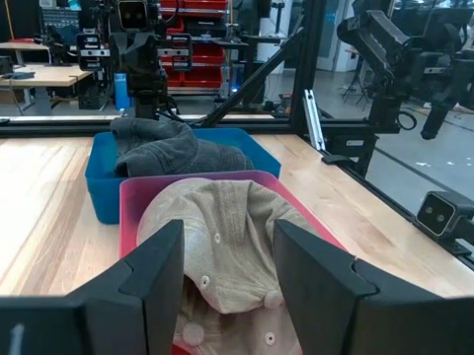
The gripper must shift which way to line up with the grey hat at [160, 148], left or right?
left

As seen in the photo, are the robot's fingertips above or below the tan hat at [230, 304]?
above

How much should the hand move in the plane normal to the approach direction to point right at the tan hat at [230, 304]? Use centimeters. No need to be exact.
right by 1 centimeter, down by 9 centimeters

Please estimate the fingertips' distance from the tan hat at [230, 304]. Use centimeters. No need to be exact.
12 centimeters

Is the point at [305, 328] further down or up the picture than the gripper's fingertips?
down

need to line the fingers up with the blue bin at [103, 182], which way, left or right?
left

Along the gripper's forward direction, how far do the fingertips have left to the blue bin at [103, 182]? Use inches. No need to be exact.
10 inches

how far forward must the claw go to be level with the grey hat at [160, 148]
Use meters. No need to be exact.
0.31 meters

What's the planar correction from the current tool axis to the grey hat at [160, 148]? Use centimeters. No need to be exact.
left by 6 centimeters, down by 5 centimeters

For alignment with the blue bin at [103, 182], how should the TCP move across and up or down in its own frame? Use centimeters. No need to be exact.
left by 13 centimeters, down by 8 centimeters

